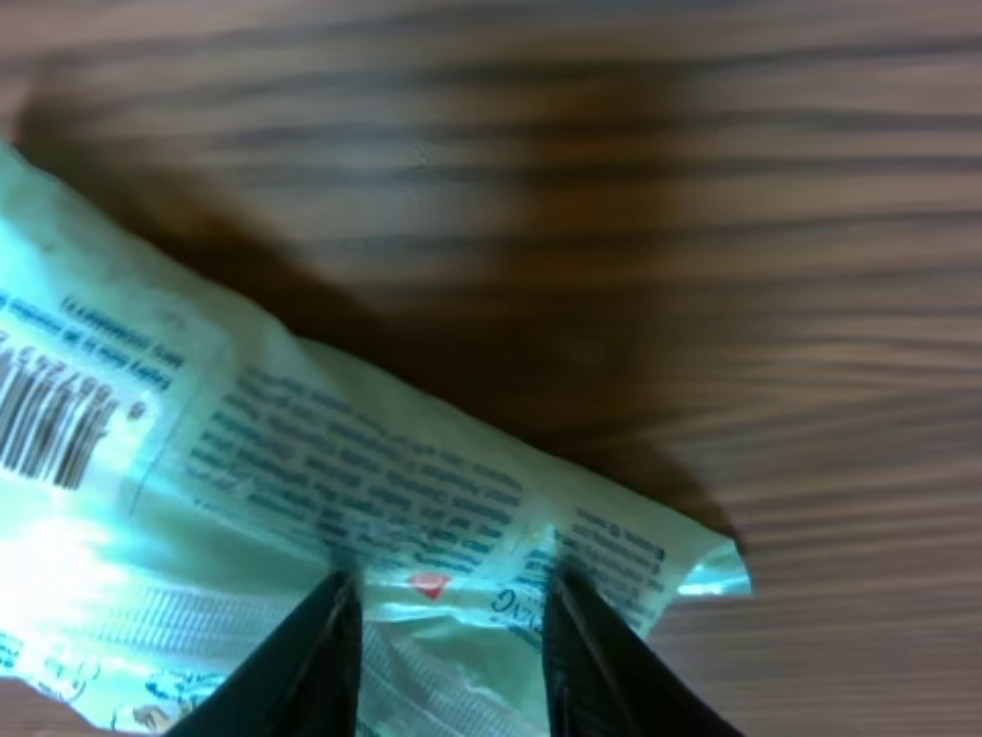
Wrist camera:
Q: Give the sideways, vertical and forward/back distances from the fingertips to the packet.
A: left by 4.2 cm, up by 2.5 cm, back by 0.0 cm
Q: Sideways, where's the white barcode label compared to the fingertips?
A: left by 5.5 cm
Q: The white barcode label — depth?
A: about 8.1 cm
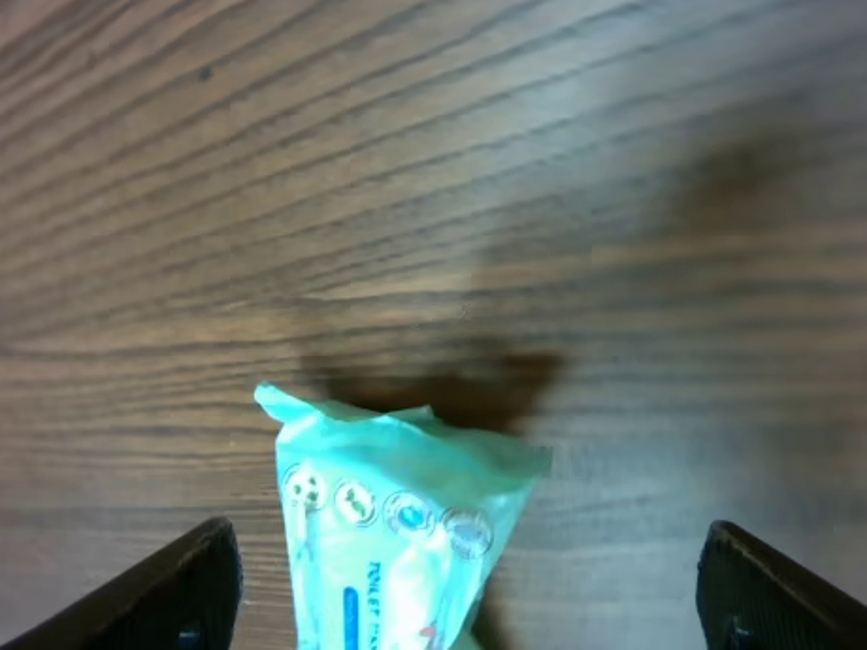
Q: Sideways, where's the snack bag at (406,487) compared to the fingertips?
A: left by 1.4 cm
Q: The snack bag — depth?
A: about 14.6 cm
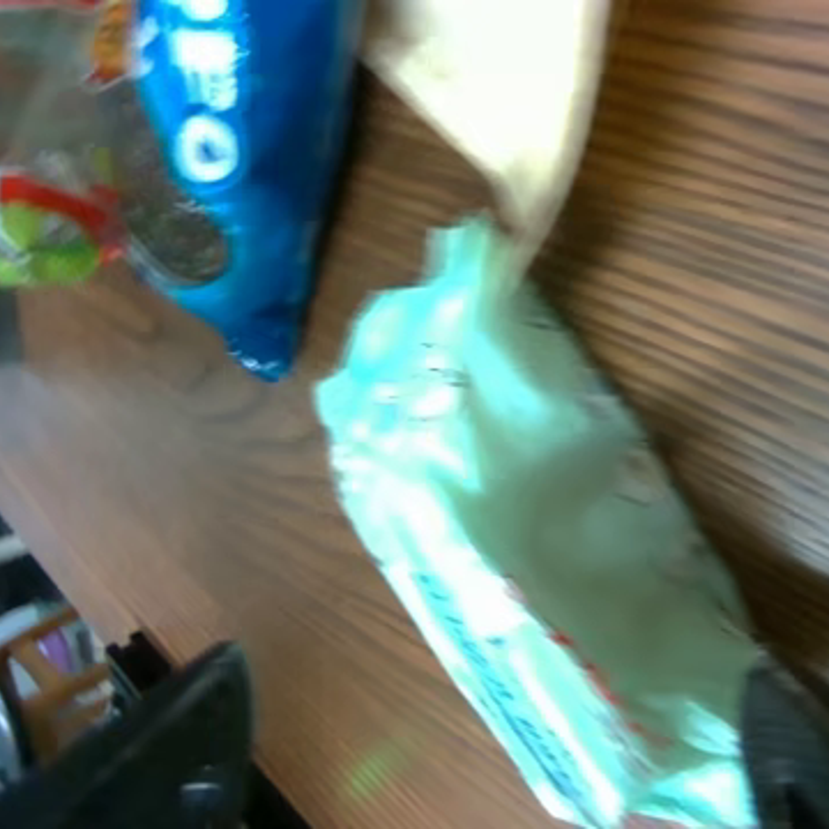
Q: Sideways, where's the green bag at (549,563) compared to the fingertips?
A: right by 0.9 cm
Q: The green bag — depth?
A: about 12.3 cm
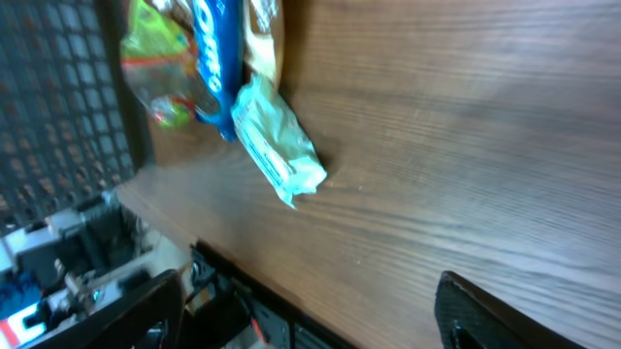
Q: Sideways, where's the packet at (277,143) compared to the fingertips?
A: left by 3.0 cm
Q: The packet at (277,143) — depth?
A: about 29.1 cm
